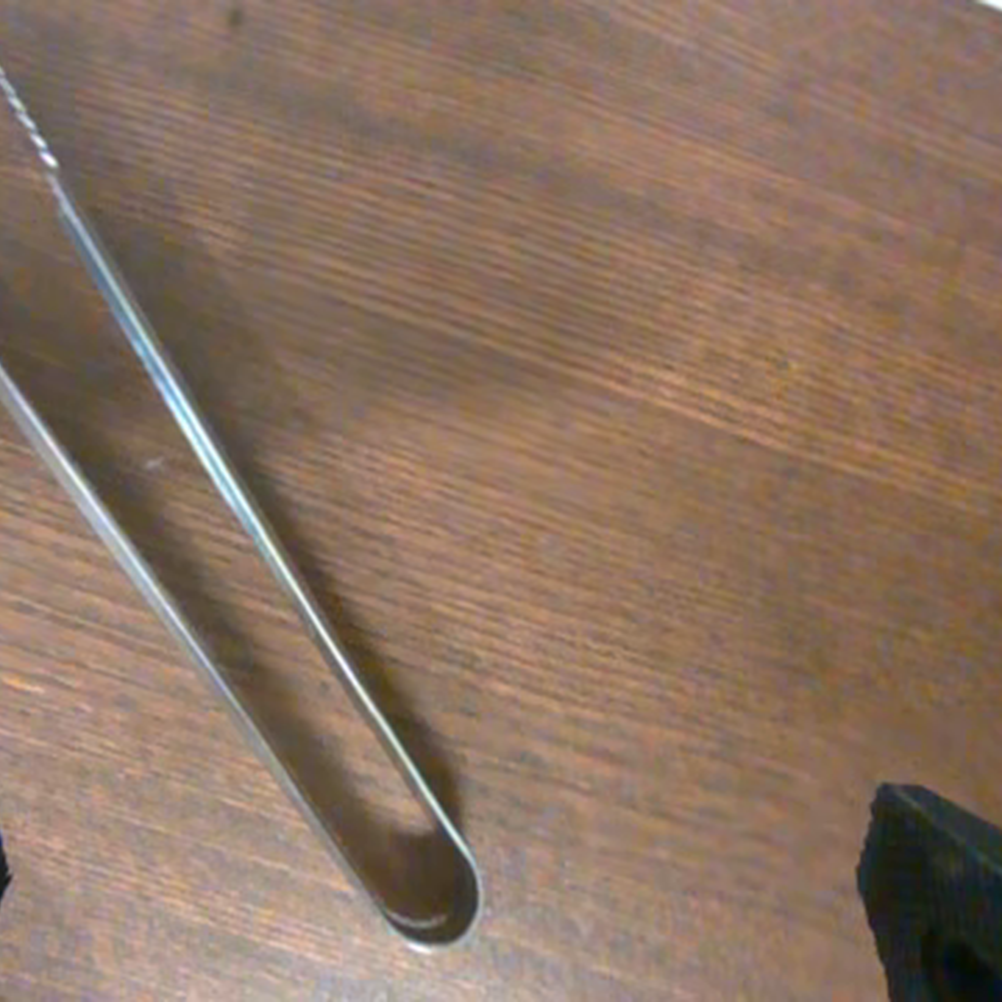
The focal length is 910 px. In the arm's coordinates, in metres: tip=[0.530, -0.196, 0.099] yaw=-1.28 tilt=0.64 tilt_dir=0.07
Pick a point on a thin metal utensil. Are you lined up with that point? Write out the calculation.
Thin metal utensil: at (427, 931)
Going straight down, the gripper lands at: (347, 748)
Offset right in the image ≈ 0.018 m
Offset up in the image ≈ -0.038 m
Image right, in the arm's axes = (cos(yaw), sin(yaw)) = (cos(-1.28), sin(-1.28)) = (0.287, -0.958)
Image up, in the arm's axes = (-sin(yaw), cos(yaw)) = (0.958, 0.287)
Move = offset right × image right + offset up × image up = 0.018 × (0.287, -0.958) + (-0.038) × (0.958, 0.287) = (-0.031, -0.028) m
Target = tip + move = (0.530, -0.196) + (-0.031, -0.028) = (0.499, -0.224) m
Length of the move = √((-0.031)² + (-0.028)²) = 0.042 m
Lined up (within 0.02 m)? 0.042 ≥ 0.02, so no
